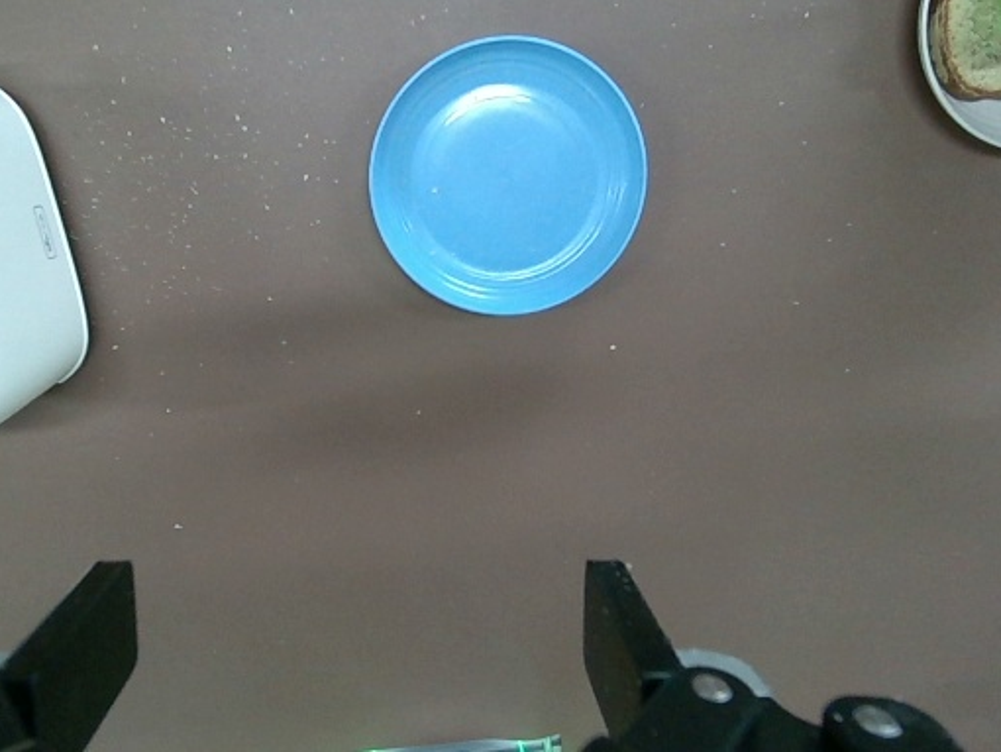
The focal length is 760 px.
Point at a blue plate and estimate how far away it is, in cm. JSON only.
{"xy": [507, 161], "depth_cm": 55.3}
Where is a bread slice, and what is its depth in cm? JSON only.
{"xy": [978, 63], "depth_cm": 53.2}
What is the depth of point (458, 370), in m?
0.596
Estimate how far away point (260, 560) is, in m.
0.628
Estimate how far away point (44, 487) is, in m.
0.610
